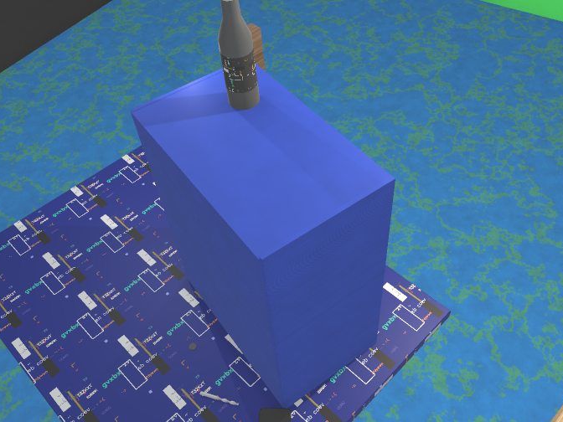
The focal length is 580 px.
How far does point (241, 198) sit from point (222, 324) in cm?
57.7

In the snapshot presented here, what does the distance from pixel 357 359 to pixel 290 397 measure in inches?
7.63

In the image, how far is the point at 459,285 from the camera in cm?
244.6

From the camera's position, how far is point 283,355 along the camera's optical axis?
3.658ft

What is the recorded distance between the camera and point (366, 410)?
6.970ft

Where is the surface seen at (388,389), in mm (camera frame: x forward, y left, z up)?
(2170, -403, -675)

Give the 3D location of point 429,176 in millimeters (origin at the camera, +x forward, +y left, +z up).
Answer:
(2870, -739, 174)

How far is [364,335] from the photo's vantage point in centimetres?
130.5

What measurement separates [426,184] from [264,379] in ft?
5.79

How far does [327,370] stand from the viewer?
1.30m

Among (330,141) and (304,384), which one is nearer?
(330,141)

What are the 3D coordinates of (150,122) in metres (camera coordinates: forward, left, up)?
(1.090, 0.245, 0.165)

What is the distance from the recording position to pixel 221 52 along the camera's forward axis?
1.01 m

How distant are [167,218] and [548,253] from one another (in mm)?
1867

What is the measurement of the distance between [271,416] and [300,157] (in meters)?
0.62

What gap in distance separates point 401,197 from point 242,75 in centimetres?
188.0

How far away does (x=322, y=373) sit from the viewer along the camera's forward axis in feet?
4.25

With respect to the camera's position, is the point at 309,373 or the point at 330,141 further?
the point at 309,373

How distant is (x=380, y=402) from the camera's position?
214.1cm

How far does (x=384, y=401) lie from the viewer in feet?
7.03
